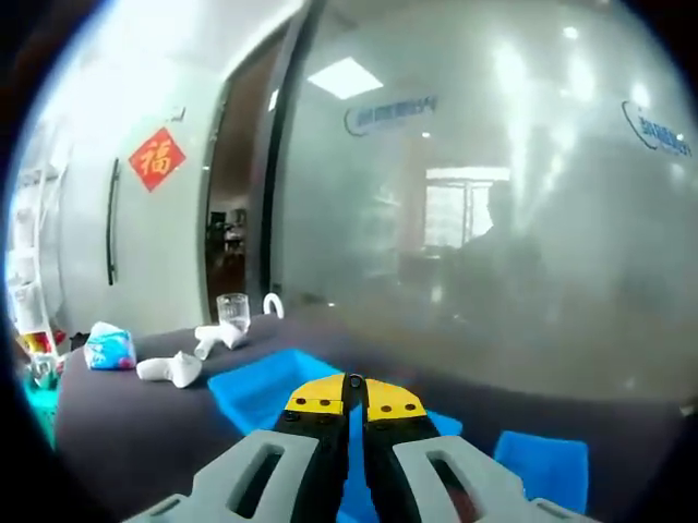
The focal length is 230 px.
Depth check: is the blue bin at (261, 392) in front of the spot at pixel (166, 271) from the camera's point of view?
yes
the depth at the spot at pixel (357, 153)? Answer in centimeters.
48.7
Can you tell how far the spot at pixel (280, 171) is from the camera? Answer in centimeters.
68.0
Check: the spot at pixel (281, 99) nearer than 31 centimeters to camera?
no
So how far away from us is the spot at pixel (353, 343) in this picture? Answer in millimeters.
504
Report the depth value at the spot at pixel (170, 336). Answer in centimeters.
39.5
